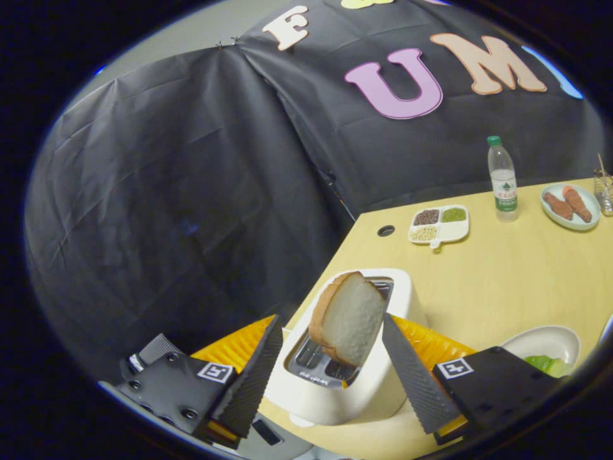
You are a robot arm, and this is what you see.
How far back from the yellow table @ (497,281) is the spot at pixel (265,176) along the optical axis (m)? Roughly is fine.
By about 0.56 metres.
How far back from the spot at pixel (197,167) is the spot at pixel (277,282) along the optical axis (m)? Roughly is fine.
By about 0.19 metres.
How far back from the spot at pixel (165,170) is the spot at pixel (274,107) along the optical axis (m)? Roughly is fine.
By about 0.17 metres.
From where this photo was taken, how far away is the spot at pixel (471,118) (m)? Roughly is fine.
Depth: 0.44 metres.
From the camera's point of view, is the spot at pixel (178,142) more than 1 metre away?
No
